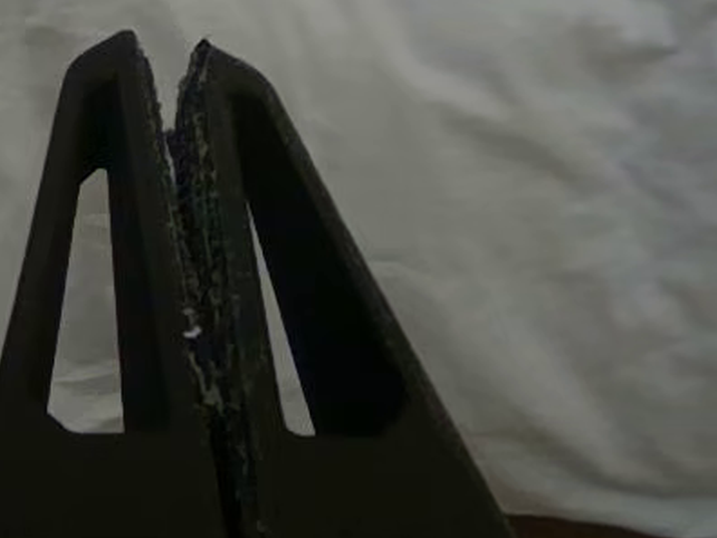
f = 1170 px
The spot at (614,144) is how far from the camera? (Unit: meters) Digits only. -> 0.602
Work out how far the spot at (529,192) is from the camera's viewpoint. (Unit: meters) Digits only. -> 0.594
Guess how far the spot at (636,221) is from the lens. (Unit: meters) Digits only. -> 0.620
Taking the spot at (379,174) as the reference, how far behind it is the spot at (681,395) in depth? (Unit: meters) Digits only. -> 0.097
